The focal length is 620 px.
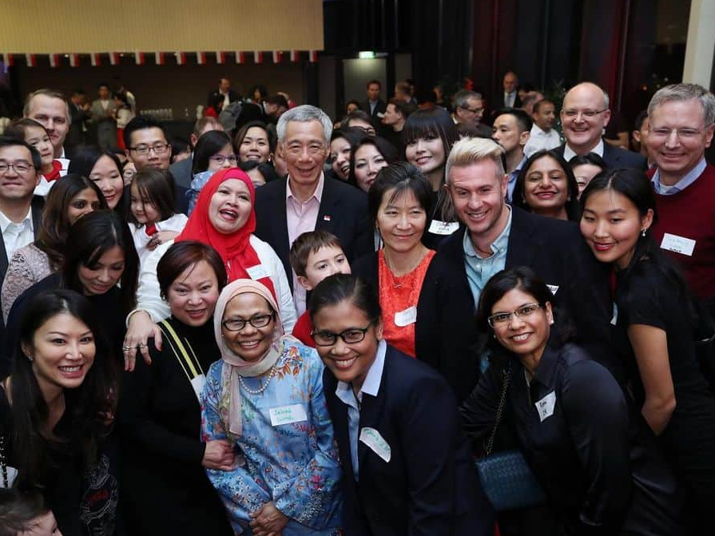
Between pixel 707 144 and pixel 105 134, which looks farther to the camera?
pixel 105 134

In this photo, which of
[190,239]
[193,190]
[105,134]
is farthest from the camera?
[105,134]

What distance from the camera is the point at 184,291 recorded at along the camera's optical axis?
7.80 feet

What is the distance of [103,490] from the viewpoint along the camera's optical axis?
7.75 ft

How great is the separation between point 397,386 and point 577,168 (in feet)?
6.21

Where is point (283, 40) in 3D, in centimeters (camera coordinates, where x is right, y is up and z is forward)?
(-178, 543, 1482)

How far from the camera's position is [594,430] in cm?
188

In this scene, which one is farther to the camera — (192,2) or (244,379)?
(192,2)

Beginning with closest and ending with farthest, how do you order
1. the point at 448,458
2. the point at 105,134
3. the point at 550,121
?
the point at 448,458 < the point at 550,121 < the point at 105,134

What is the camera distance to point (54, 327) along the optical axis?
81.1 inches

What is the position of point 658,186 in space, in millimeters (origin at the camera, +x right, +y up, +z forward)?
(1391, 377, 2915)

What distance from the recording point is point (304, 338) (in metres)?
2.59

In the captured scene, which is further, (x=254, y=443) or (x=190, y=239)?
(x=190, y=239)

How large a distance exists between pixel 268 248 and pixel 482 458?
1.41 metres

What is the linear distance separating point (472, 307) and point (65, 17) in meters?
14.0

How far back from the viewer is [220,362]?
2.29 meters

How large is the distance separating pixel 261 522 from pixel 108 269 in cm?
116

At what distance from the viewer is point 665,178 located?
2.86 m

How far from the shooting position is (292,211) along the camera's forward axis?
3.39 m

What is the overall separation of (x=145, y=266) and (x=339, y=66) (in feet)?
49.2

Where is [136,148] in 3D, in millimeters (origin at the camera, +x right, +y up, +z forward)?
(-1524, 819, 4259)

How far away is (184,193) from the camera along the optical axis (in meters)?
4.18

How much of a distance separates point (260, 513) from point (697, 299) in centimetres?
173
